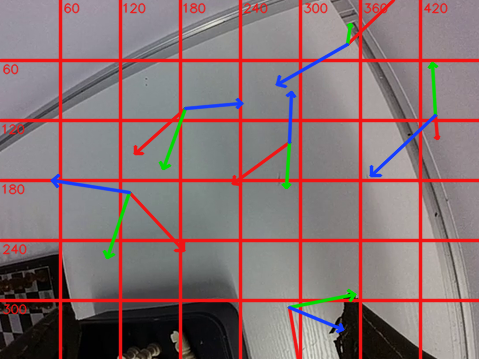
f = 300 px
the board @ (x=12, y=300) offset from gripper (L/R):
left: 30 centimetres
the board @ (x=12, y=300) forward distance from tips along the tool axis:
19 centimetres
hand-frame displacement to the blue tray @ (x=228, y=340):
right: 2 centimetres / down: 14 centimetres / forward: 8 centimetres
